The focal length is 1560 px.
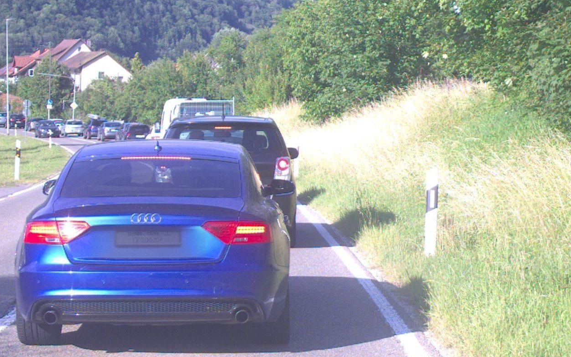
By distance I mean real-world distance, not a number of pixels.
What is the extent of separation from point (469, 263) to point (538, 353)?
19.3 feet

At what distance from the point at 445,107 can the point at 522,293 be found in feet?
131

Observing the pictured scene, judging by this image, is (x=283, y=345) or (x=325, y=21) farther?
(x=325, y=21)

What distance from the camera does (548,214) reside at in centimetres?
1709

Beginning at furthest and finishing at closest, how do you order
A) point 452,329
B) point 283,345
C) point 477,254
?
point 477,254 → point 452,329 → point 283,345

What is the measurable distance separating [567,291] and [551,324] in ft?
9.13

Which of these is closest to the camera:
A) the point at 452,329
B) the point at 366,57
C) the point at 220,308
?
the point at 220,308

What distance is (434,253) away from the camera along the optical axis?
17.5m

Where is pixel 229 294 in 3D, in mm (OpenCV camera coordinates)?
(-338, 701, 9553)

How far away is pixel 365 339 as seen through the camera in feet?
36.2

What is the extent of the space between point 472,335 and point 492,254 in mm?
5059

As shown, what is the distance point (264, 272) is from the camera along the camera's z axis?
31.7 feet

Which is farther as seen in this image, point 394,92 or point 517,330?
point 394,92

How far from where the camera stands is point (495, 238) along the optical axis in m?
16.4

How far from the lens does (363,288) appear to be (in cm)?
1457

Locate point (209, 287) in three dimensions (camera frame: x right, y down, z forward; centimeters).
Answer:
(-46, 66, 955)

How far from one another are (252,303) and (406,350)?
1.41m

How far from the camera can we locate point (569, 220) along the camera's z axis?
17051 millimetres

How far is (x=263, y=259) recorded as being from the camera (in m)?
9.71

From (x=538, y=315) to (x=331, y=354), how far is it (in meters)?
1.45

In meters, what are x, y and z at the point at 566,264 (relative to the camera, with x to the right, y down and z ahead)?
(2.49, 0.75, 13.74)

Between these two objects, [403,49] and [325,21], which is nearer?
[403,49]

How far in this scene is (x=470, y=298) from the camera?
12.0 m
